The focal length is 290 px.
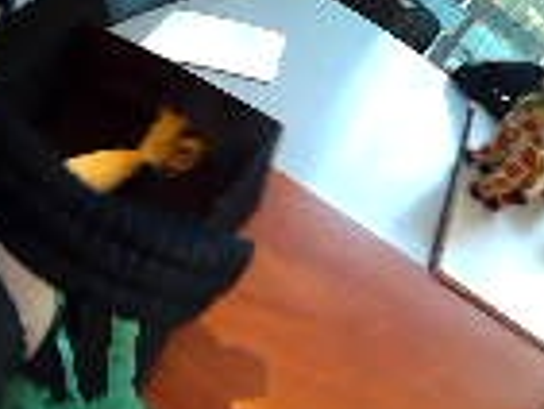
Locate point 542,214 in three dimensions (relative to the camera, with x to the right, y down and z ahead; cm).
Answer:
(68.5, -0.4, 54.0)

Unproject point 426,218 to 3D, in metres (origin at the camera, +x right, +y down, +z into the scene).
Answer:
(0.266, 0.018, 0.464)

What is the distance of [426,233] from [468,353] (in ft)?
0.707

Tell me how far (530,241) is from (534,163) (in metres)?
0.227

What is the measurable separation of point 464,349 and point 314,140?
1.395 ft

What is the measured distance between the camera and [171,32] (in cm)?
61.8

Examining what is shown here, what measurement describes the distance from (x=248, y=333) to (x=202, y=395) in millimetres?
83

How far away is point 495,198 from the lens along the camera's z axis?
477 mm

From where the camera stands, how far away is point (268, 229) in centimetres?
39.1

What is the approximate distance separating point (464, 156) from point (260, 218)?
0.490m

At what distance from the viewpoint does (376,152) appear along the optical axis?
52.6 cm

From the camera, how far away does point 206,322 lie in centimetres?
31.5

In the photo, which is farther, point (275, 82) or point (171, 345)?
point (275, 82)

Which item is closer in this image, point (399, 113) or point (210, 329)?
point (210, 329)

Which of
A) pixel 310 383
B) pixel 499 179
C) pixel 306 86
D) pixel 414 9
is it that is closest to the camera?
pixel 310 383

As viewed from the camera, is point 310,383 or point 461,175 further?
point 461,175

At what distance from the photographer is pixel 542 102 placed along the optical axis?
0.380m

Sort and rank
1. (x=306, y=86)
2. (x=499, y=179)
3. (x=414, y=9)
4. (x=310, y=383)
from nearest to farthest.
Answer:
1. (x=310, y=383)
2. (x=499, y=179)
3. (x=306, y=86)
4. (x=414, y=9)

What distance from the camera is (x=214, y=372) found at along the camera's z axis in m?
0.286

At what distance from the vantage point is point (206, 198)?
15.76 inches

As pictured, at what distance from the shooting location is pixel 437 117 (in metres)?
0.656

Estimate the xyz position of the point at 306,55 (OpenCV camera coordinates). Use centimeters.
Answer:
(5.8, -34.4, 65.5)

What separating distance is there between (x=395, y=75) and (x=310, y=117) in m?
0.358
